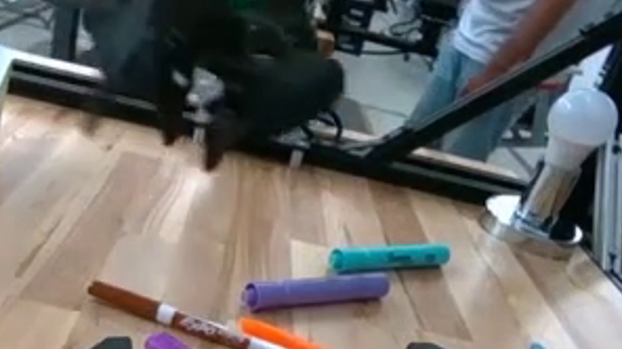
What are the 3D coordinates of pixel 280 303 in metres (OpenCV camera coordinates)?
(-0.021, 0.087, 0.455)

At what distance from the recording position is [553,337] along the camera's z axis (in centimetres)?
53.2

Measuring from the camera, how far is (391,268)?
0.569 meters

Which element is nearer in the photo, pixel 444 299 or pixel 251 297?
pixel 251 297

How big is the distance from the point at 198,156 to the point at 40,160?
0.545 ft

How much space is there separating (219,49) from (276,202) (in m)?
0.238

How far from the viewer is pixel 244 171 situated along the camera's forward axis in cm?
69.0

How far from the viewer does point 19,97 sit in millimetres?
723

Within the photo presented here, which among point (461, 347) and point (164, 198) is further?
point (164, 198)

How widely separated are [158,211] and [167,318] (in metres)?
0.167

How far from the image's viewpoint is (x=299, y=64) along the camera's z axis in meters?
0.440

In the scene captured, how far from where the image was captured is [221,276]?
477mm

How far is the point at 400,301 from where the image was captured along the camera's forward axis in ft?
1.700

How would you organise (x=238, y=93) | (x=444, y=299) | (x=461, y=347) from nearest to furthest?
1. (x=238, y=93)
2. (x=461, y=347)
3. (x=444, y=299)

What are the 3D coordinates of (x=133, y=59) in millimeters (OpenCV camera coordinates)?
(-102, -65, 389)

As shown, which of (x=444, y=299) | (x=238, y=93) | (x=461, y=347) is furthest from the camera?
(x=444, y=299)

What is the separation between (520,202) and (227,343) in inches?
17.07

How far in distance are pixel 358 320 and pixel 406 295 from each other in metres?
0.073

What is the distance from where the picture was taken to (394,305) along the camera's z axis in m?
0.508

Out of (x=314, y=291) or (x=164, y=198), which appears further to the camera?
(x=164, y=198)

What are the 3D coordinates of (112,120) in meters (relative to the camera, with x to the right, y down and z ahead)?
(-0.216, -0.058, 0.729)

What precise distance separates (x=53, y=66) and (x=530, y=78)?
0.519 meters

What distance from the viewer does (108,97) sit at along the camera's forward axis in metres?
0.742
